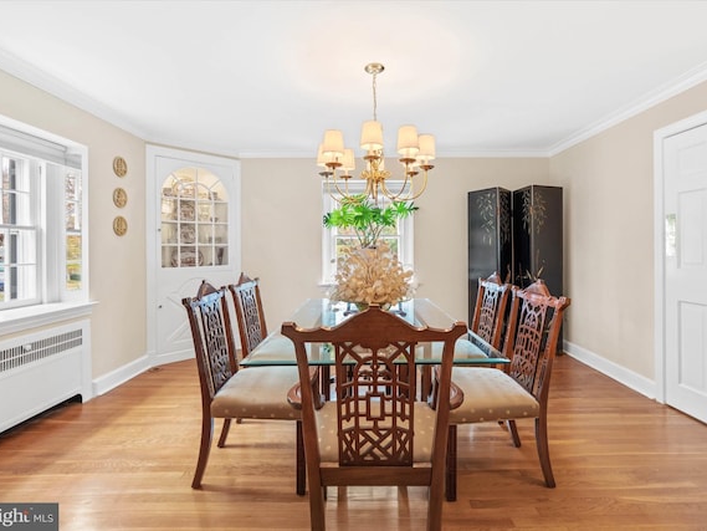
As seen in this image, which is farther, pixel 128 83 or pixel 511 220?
pixel 511 220

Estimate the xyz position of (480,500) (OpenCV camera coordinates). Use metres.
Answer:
(0.60, 1.11, 2.01)

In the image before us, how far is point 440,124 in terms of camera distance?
161 inches

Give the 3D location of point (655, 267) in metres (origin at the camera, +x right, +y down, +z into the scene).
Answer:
(2.38, 0.02, 3.28)

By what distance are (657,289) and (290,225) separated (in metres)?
3.73

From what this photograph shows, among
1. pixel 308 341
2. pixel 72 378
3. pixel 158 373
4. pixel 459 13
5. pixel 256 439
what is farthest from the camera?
pixel 158 373

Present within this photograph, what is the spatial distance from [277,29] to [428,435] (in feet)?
7.17

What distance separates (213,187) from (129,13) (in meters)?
2.86

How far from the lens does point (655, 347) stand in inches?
130

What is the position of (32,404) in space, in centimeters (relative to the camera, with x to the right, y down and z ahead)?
(-214, 93, 297)

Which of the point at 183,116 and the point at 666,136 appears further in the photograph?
the point at 183,116

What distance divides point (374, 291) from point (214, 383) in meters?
0.94

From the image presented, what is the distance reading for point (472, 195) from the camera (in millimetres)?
4960

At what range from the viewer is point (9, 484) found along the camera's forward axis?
2231 mm

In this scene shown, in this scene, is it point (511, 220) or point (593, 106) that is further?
point (511, 220)

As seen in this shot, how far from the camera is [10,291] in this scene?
3171 millimetres

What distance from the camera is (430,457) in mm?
1559

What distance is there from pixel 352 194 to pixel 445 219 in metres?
1.17

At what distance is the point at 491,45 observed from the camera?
8.22 ft

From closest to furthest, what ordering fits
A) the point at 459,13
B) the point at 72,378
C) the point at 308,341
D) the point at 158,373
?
1. the point at 308,341
2. the point at 459,13
3. the point at 72,378
4. the point at 158,373

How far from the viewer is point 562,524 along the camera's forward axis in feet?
5.96

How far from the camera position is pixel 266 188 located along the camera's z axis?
203 inches

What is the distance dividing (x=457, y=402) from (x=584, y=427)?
1.61 meters
